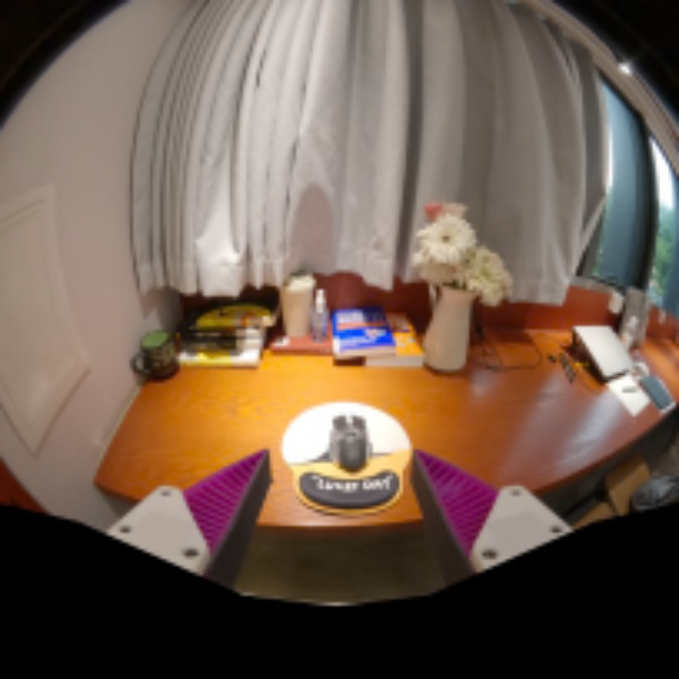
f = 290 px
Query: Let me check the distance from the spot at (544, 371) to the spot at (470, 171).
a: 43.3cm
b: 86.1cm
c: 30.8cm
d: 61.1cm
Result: d
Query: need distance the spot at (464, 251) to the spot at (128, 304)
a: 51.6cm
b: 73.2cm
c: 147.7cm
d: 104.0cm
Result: b
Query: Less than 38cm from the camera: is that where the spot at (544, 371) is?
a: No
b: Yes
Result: a
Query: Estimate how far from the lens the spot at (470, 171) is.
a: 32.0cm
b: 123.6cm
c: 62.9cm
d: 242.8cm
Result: c
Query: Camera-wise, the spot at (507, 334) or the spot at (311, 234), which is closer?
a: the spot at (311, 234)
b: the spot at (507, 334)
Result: a
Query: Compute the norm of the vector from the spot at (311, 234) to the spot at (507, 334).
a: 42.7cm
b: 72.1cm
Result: b
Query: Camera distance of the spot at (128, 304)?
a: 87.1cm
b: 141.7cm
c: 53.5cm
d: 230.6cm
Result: c
